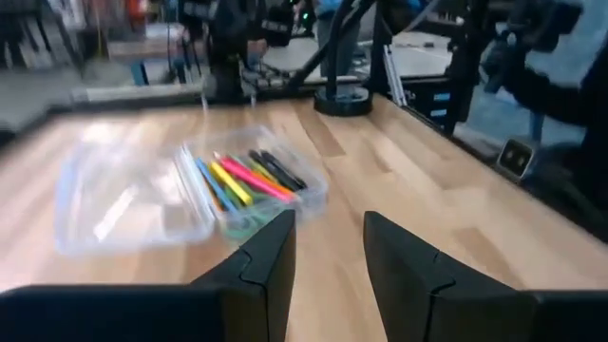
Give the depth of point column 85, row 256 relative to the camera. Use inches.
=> approx. 11.8 inches
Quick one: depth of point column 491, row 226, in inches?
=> approx. 12.8 inches
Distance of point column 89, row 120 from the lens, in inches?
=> approx. 24.4 inches
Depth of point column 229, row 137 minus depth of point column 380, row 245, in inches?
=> approx. 17.5 inches
